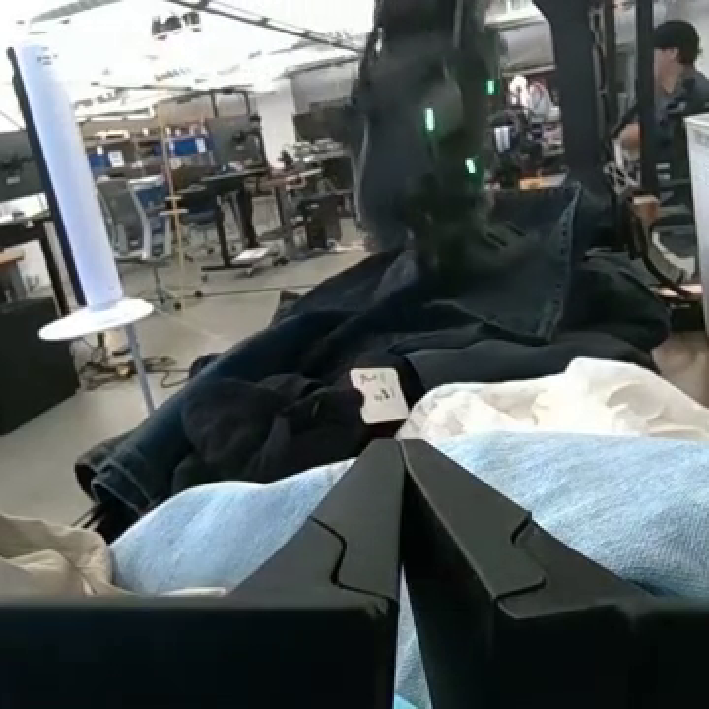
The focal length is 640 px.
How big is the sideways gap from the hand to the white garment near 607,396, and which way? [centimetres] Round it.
Right 13 centimetres.
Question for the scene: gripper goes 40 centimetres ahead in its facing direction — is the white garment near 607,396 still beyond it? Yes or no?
No.
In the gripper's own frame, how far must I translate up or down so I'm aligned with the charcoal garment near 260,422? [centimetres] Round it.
Down 11 centimetres.
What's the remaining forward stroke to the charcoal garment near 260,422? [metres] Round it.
0.26 metres.
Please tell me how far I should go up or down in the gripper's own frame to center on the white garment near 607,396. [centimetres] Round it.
Down 8 centimetres.
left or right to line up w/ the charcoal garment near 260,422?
Left.
